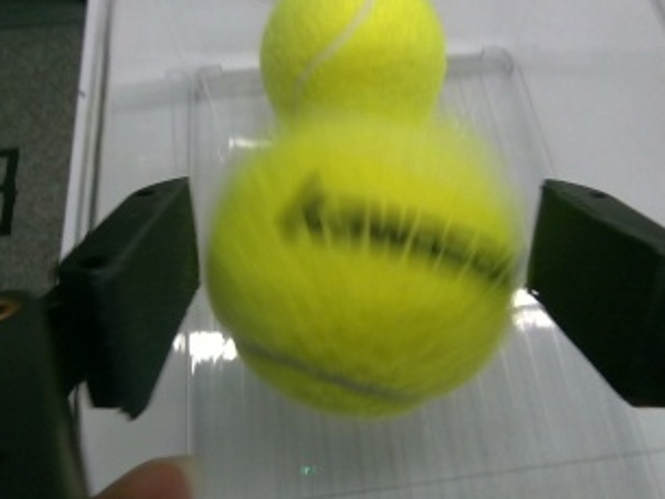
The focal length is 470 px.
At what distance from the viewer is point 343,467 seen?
0.15 meters

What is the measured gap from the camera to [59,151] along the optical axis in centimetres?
98.6

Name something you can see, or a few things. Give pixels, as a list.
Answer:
- yellow tennis ball (363,273)

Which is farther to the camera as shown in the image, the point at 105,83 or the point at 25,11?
the point at 25,11

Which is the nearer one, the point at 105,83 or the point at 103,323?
the point at 103,323

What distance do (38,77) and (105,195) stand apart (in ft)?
3.61

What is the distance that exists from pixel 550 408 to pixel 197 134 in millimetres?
176

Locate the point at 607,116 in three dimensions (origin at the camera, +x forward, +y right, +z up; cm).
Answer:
(21.2, 12.4, 6.0)

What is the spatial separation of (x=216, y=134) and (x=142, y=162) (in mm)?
34

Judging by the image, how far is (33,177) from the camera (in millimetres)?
960

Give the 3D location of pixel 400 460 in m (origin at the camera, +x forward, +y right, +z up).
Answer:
(0.152, 0.022, -0.068)

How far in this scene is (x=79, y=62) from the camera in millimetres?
1080

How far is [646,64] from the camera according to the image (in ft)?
0.74

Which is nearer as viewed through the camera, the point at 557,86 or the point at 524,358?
the point at 524,358

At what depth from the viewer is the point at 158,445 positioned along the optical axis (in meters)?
0.15

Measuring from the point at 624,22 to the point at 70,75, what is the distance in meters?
1.14

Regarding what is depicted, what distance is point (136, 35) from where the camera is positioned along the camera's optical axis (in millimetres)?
225

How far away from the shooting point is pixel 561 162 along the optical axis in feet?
0.66
